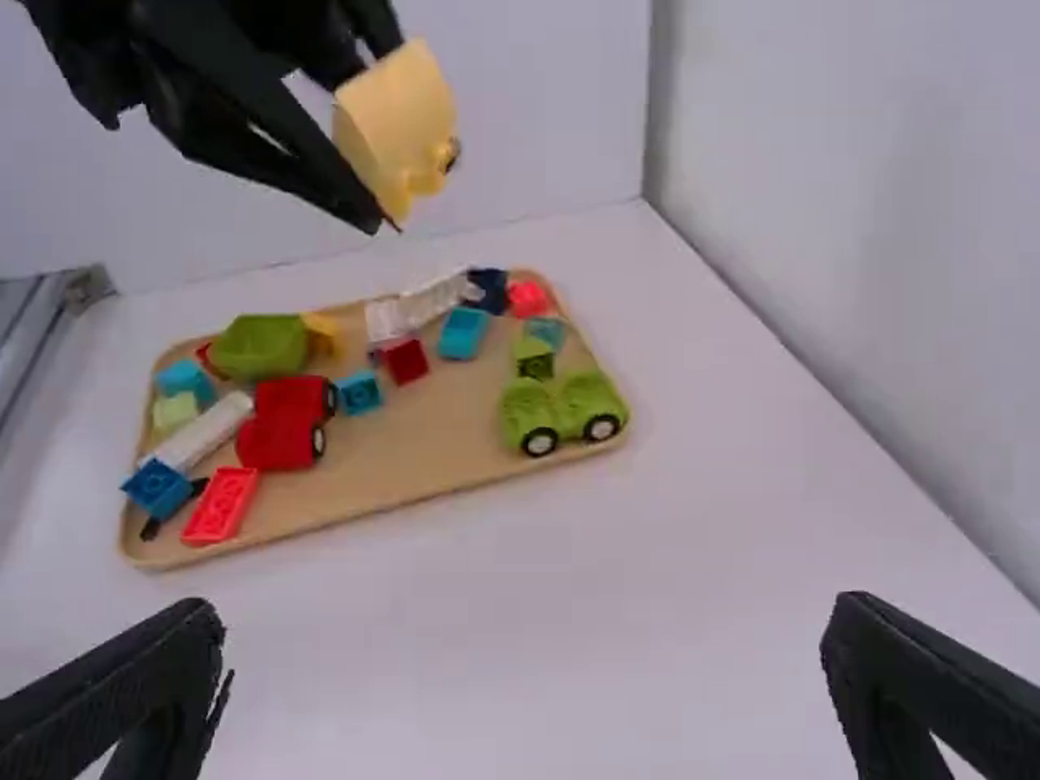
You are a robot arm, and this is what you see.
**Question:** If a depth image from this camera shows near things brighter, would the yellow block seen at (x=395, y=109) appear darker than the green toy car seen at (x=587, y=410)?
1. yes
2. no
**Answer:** 2

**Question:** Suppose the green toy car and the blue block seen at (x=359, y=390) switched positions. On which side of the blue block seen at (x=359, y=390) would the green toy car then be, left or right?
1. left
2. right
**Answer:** 1

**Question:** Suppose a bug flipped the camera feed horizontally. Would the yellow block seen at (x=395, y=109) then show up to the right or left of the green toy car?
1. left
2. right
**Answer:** 2

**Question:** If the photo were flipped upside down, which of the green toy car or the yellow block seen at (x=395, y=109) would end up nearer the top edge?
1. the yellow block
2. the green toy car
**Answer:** 2

